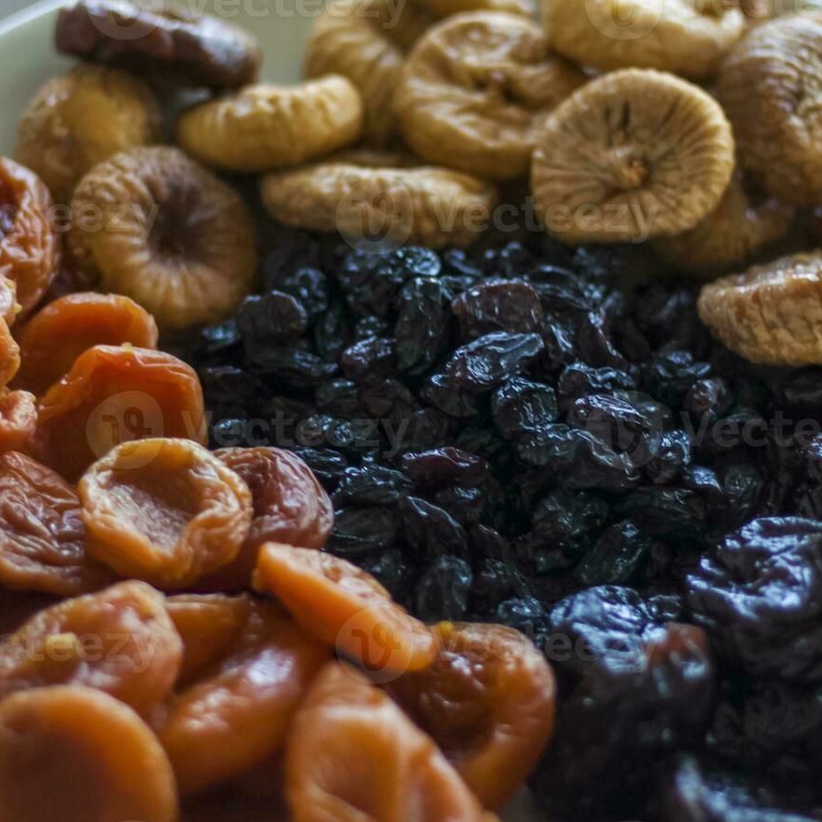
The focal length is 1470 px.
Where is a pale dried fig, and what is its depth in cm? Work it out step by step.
Position in the image: (383, 202)
Endpoints: (262, 190), (491, 210)
Span in pixels = √((491 − 262)² + (210 − 190)²) = 230 px
Real span ≈ 4.6 cm
Distance = focal length × real span / span in pixels = 1470 × 4.6 / 230 = 29.4 cm
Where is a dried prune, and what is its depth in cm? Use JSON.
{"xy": [790, 594], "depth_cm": 22.5}
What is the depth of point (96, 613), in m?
0.215
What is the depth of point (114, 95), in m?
0.301
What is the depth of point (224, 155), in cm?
29.9
